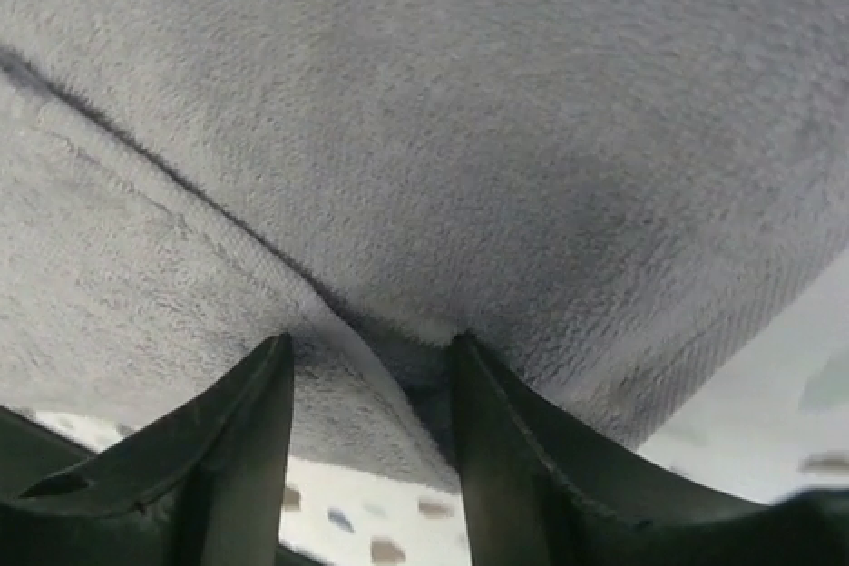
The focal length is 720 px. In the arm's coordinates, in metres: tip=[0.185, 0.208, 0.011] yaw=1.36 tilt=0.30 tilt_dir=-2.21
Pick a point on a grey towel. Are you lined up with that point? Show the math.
Grey towel: at (566, 87)
Spot straight below the gripper: (370, 352)
Gap right in the image ~ 0.028 m
Gap up in the image ~ 0.063 m
Image right, in the arm's axes = (cos(yaw), sin(yaw)) = (cos(1.36), sin(1.36)) = (0.209, 0.978)
Image up, in the arm's axes = (-sin(yaw), cos(yaw)) = (-0.978, 0.209)
Move = gap right * image right + gap up * image up = 0.028 * (0.209, 0.978) + 0.063 * (-0.978, 0.209) = (-0.056, 0.041) m
Target = tip + move = (0.185, 0.208) + (-0.056, 0.041) = (0.129, 0.249) m
Distance to move = sqrt((-0.056)**2 + 0.041**2) = 0.069 m
Lined up (within 0.02 m)? 0.069 >= 0.02, so no
